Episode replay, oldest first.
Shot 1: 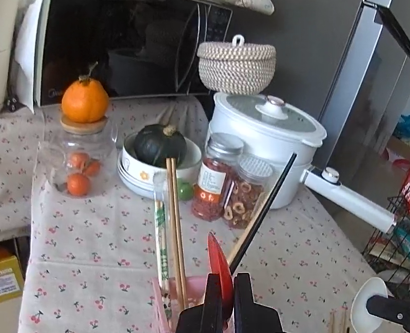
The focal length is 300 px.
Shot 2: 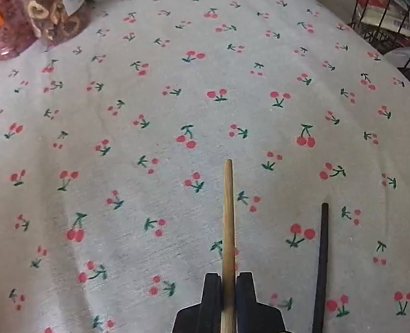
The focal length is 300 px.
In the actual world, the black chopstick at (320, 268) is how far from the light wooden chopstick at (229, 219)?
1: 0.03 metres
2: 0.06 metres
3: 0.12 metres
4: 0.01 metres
2
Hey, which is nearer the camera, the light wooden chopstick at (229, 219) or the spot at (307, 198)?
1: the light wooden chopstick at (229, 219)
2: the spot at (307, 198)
1
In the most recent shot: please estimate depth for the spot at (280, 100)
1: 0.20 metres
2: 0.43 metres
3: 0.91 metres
1
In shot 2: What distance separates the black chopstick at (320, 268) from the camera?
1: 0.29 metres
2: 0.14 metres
2
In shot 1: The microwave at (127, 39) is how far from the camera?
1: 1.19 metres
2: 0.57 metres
2
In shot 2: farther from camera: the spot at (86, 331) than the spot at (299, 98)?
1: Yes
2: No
2
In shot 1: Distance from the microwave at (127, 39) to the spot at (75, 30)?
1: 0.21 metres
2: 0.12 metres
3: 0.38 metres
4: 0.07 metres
2
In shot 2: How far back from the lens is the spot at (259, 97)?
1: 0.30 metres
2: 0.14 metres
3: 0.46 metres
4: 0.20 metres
4
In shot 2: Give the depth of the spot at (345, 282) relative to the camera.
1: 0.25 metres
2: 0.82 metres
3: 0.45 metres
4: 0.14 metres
4
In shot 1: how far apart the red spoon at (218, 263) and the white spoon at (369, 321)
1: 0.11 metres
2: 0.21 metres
2
